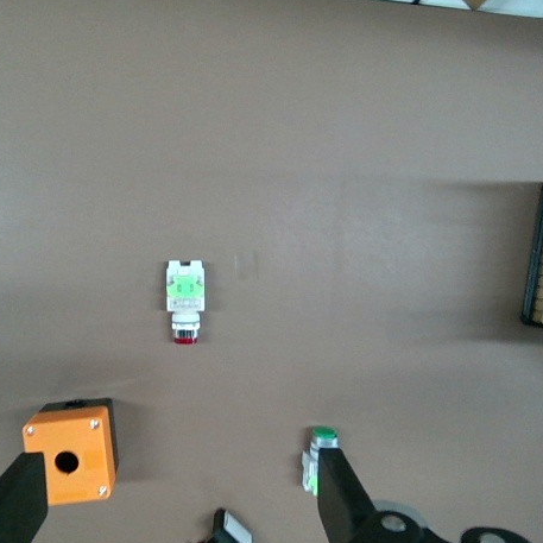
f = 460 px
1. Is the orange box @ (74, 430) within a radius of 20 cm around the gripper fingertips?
No
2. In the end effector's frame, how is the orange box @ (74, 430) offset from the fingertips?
11.7 cm left, 9.0 cm down and 24.4 cm forward
